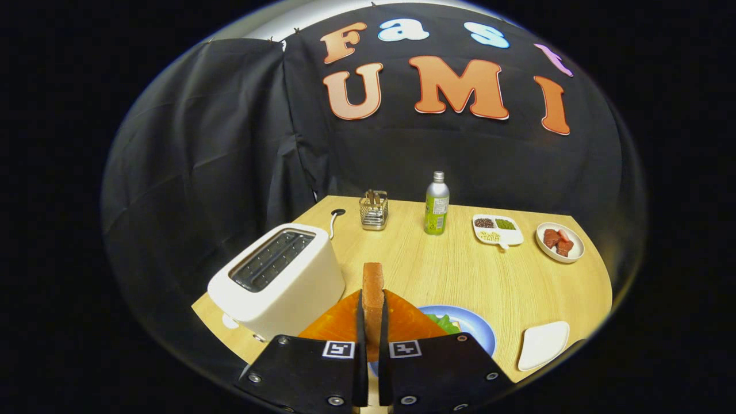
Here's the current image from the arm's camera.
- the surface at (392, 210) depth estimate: 68cm
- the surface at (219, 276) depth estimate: 18cm
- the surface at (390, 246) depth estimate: 49cm
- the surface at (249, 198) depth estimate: 73cm
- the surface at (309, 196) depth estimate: 104cm
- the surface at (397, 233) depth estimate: 55cm
